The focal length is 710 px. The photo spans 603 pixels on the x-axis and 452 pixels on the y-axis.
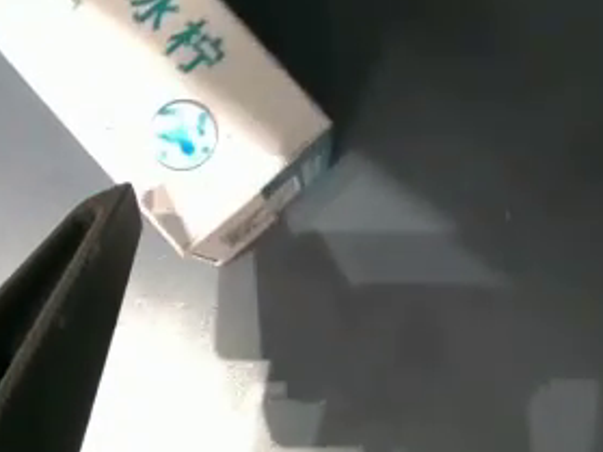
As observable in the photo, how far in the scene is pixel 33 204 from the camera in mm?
202

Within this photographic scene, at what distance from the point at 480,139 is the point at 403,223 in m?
0.033

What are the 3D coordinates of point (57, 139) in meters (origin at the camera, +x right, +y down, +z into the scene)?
(-0.068, -0.024, 0.205)

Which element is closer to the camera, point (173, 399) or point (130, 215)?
point (130, 215)

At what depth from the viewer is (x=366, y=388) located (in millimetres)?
195

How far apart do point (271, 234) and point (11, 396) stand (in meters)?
0.120

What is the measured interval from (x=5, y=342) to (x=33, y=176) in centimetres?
12.0

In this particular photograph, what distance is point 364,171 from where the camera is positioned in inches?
7.86

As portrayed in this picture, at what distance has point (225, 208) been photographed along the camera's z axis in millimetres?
150

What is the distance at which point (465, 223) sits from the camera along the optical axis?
0.197 metres

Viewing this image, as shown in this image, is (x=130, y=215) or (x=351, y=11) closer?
(x=130, y=215)

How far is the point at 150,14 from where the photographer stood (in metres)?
0.153

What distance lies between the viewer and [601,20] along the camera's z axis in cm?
19.4

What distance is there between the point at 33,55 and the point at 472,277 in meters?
0.123

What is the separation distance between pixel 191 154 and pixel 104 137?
0.019 meters

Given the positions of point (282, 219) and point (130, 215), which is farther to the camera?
point (282, 219)

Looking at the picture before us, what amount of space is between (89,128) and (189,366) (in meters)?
0.076

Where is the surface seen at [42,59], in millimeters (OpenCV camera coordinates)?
(-55, -35, 155)

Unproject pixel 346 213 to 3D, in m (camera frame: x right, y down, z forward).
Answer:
(0.013, -0.004, 0.199)

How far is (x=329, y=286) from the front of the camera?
7.80 inches

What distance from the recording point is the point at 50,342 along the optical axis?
9.3 cm
